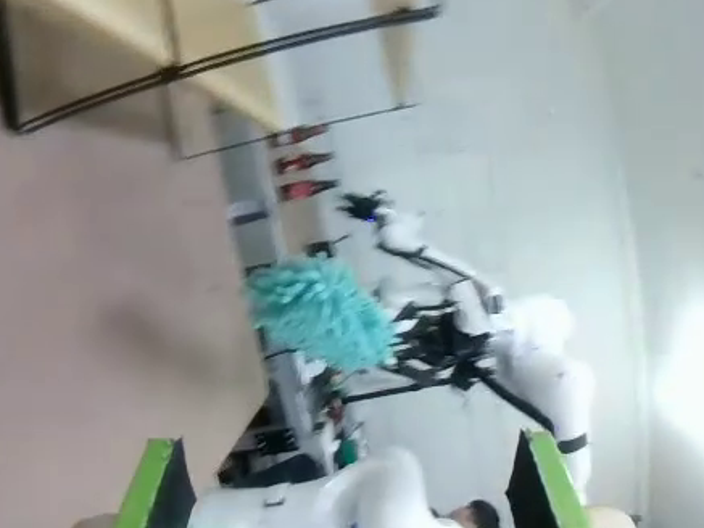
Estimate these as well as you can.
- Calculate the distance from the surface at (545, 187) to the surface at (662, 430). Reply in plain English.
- Roughly 1.56 metres in a straight line.
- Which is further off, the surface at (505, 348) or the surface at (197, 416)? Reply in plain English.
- That would be the surface at (505, 348).
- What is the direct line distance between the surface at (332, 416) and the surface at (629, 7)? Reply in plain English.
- The distance is about 2.50 metres.
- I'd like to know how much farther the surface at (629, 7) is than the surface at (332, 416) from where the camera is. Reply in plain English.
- About 0.99 metres further away.
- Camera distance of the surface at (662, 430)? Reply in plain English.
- Depth: 2.96 metres.
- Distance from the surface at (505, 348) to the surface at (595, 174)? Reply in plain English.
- Approximately 2.49 metres.
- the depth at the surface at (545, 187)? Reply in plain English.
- Somewhere near 3.03 metres.
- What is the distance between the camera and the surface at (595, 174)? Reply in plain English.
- Estimated at 3.00 metres.
